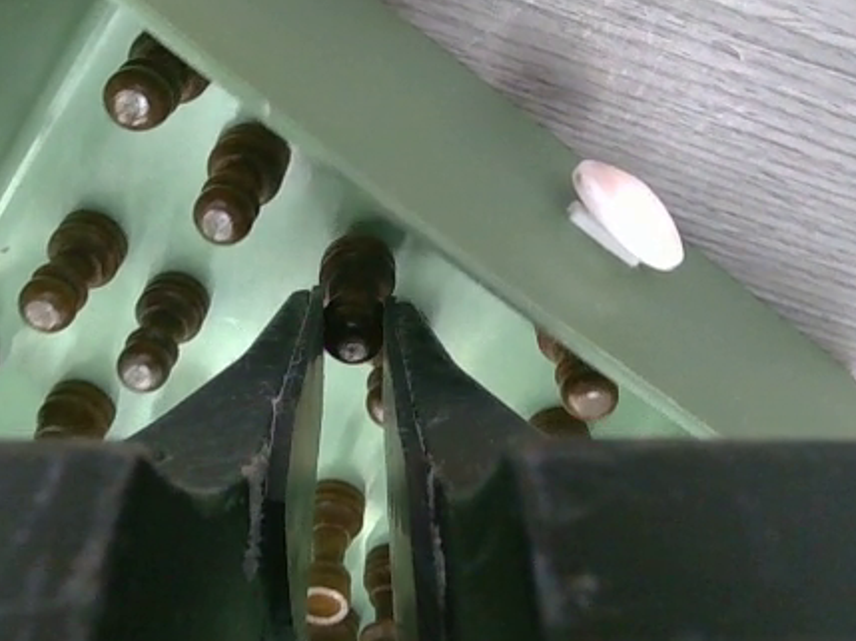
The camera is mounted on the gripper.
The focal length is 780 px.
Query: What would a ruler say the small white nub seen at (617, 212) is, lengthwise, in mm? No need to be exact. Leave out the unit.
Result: 21
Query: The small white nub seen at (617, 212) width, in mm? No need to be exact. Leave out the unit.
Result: 11
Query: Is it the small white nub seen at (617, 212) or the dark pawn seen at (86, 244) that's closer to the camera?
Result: small white nub
